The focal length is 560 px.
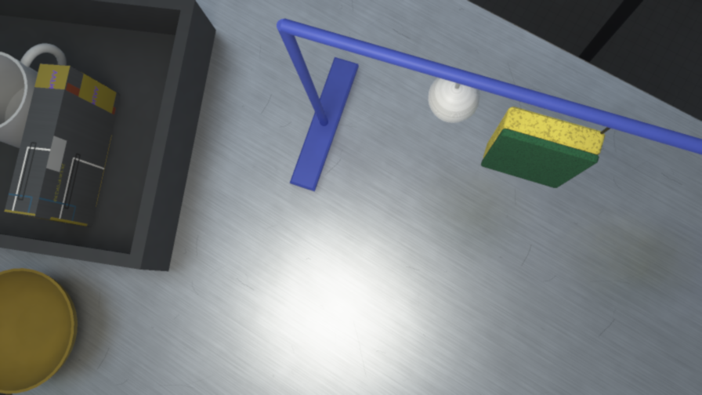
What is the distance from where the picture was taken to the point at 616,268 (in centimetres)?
61.8

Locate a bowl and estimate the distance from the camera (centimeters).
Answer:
(33, 328), 65.3 centimeters

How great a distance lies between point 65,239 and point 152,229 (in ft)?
0.482

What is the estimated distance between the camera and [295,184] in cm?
65.0

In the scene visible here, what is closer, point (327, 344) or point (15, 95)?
point (327, 344)

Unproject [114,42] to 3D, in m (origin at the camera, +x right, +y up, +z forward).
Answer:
(-0.295, 0.193, 0.703)

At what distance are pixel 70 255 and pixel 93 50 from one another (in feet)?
0.886

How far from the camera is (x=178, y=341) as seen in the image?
64.2 centimetres

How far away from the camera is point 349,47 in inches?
15.86

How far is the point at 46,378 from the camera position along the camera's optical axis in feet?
1.977

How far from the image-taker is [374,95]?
0.670m

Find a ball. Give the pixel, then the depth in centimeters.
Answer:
(453,100), 41.8 centimeters

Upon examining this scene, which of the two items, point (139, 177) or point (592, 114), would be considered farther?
point (139, 177)

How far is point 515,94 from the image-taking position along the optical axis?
388 mm

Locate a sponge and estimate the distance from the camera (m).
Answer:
(541,147), 0.416 m

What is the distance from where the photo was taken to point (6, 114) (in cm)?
69.4

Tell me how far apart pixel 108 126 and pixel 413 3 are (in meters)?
0.395

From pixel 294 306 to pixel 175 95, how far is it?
267 mm

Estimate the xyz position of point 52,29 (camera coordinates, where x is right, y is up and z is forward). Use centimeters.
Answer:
(-37.8, 21.2, 71.2)

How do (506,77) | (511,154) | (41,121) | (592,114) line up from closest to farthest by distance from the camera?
(592,114)
(511,154)
(41,121)
(506,77)

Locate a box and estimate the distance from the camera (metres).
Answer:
(63, 147), 0.605 metres
